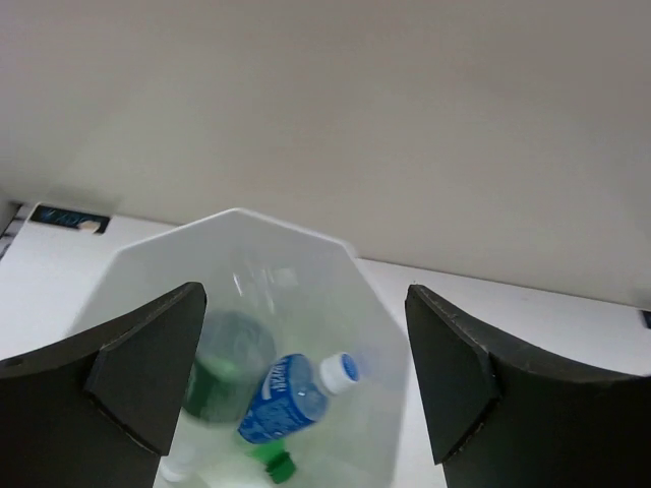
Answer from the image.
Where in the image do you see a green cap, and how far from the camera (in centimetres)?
x=277, y=469, 43.4 centimetres
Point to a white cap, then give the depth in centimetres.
x=171, y=471, 44.4 centimetres
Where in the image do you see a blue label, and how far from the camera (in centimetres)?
x=287, y=394, 33.7 centimetres
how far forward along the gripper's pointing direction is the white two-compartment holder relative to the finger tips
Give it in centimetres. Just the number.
Not in the image.
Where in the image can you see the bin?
x=239, y=216
